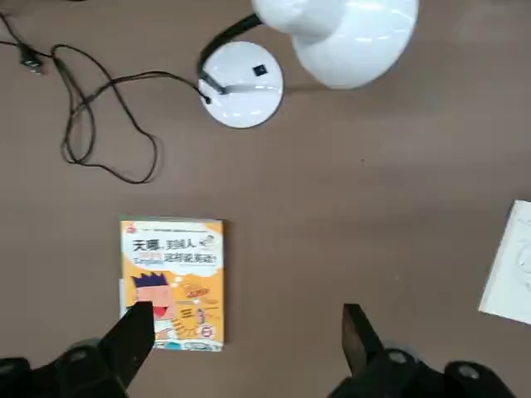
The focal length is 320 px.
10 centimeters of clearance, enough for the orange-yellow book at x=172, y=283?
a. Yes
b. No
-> b
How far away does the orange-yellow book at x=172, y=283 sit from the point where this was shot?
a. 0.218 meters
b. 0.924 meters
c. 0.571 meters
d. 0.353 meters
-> c
